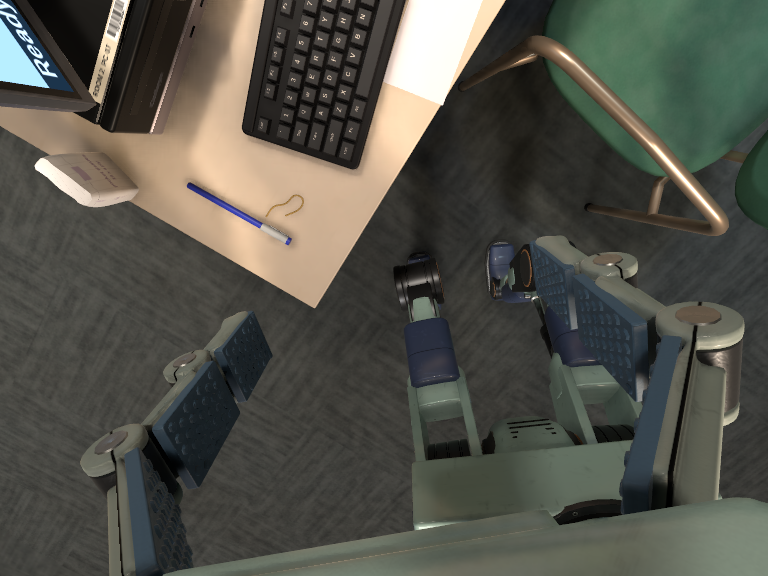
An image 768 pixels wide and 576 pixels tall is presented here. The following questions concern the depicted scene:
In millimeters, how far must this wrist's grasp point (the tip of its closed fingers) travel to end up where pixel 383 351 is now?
1271

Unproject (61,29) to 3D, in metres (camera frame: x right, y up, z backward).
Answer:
(-0.301, 0.241, -0.382)

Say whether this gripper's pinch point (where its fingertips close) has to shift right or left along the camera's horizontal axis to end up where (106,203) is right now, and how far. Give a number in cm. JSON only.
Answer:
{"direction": "left", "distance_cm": 33.0}

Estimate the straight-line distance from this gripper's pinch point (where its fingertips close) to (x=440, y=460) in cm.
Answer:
33.1

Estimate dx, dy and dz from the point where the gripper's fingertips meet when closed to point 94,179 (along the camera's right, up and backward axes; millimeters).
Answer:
(-334, 133, -298)

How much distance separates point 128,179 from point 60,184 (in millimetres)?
83

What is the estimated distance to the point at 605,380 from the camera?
647 millimetres

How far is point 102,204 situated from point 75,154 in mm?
62

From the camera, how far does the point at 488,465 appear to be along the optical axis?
42.6cm

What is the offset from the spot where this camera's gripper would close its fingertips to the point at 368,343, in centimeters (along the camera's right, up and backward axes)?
(-5.7, -18.3, -124.5)

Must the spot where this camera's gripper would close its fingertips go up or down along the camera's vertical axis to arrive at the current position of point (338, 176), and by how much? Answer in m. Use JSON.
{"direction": "up", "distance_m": 0.148}

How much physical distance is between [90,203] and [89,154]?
7.4 cm

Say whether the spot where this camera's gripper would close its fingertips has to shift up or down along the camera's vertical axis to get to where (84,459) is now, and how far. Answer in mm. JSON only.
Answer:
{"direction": "down", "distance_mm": 36}

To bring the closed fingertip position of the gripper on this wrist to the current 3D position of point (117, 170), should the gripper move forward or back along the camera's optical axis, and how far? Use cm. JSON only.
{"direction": "forward", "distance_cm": 34.2}

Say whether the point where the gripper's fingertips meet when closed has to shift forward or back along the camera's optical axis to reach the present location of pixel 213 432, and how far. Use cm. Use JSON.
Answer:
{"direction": "back", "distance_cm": 3.7}

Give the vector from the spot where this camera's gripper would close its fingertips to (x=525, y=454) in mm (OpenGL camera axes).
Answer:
(145, -166, -261)

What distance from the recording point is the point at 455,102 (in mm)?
1150

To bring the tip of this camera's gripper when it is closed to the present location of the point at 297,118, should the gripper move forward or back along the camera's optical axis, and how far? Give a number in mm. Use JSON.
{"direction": "forward", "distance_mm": 308}

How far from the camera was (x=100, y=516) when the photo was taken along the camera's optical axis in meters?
1.748

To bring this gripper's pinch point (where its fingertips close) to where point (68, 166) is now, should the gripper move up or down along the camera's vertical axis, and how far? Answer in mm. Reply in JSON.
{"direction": "up", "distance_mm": 143}
